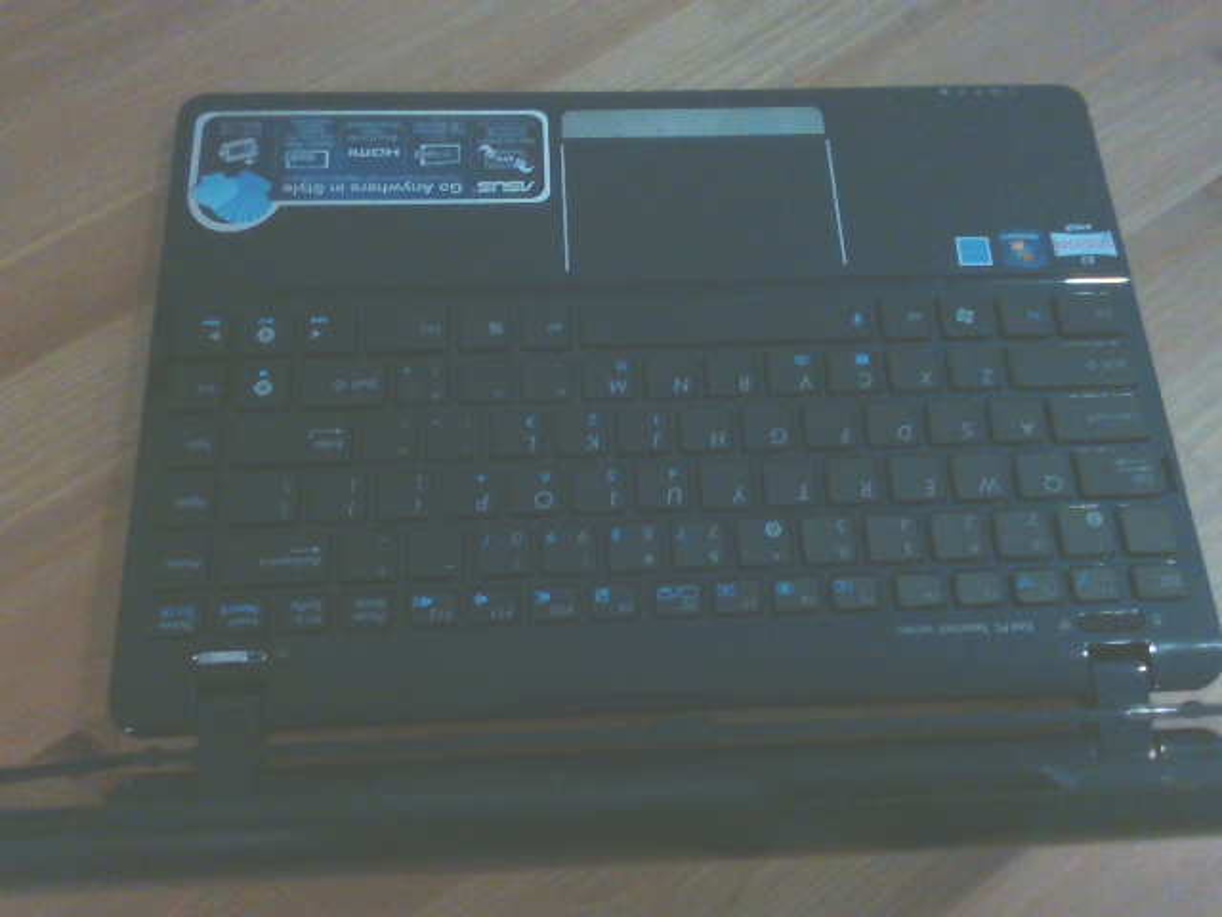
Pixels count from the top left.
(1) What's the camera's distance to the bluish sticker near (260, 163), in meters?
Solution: Maybe 0.362 meters.
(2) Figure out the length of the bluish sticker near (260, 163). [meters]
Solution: About 0.111 meters, I think.
